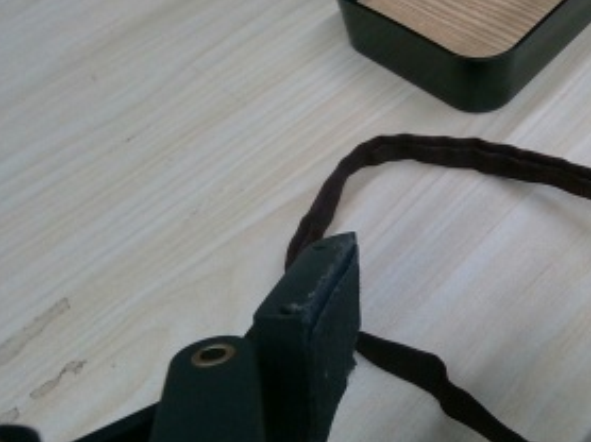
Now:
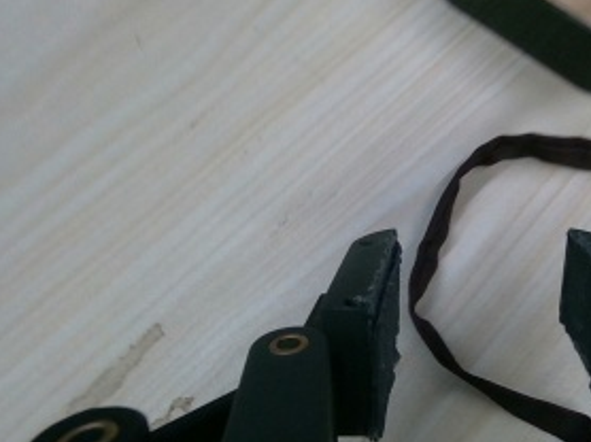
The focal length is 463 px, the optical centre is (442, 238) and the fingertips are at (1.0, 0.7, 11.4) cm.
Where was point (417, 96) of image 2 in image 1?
[321, 115]
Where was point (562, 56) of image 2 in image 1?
[436, 80]
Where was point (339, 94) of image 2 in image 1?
[256, 115]
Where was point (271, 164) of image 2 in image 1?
[191, 168]
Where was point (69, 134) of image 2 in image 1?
[17, 148]
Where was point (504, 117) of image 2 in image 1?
[391, 129]
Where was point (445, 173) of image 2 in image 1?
[337, 171]
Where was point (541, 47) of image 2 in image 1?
[425, 79]
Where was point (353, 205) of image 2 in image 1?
[257, 198]
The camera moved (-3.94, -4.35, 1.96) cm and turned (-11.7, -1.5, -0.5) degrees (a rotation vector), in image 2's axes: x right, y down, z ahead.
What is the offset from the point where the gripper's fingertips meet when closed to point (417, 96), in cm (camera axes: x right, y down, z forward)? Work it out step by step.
Same point in image 1: (321, 115)
Lens distortion: small
Corrected for the turn = (321, 115) rotated by (11.7, 1.5, 0.5) degrees = (326, 7)
Disparity in x = 326 - 417 = -91 px
Pixels from centre = 326 - 442 = -116 px
Depth = (focal length · move right - pixels from centre · move ahead) / disparity = (463 · (-3.94) - (-116) · 1.96) / (-91) = (-1824.22 - (-227.36)) / (-91) = -1596.86 / (-91) = 17.5 cm
Right of the camera = (x - centre x) · depth / focal length = (417 - 442) · 17.5 / 463 = -0.9 cm
Down from the camera = (y - centre y) · depth / focal length = (96 - 238) · 17.5 / 463 = -5.4 cm
Offset = (right, down, depth) - fingertips = (-0.9, -5.4, 17.5) - (1.0, 0.7, 11.4) = (-1.9, -6.1, 6.1) cm
Would closing now pinch that exact spot? no
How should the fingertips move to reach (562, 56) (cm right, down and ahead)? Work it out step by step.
Same point in image 1: (436, 80)
Lens distortion: small
Corrected for the turn = (436, 80) rotated by (11.7, 1.5, 0.5) degrees = (450, -35)
Disparity in x = 450 - 562 = -112 px
Pixels from centre = 450 - 442 = 8 px
Depth = (focal length · move right - pixels from centre · move ahead) / disparity = (463 · (-3.94) - 8 · 1.96) / (-112) = (-1824.22 - 15.68) / (-112) = -1839.9 / (-112) = 16.4 cm
Right of the camera = (x - centre x) · depth / focal length = (562 - 442) · 16.4 / 463 = 4.3 cm
Down from the camera = (y - centre y) · depth / focal length = (56 - 238) · 16.4 / 463 = -6.4 cm
Offset = (right, down, depth) - fingertips = (4.3, -6.4, 16.4) - (1.0, 0.7, 11.4) = (3.3, -7.1, 5.0) cm
Would closing now pinch that exact spot? no
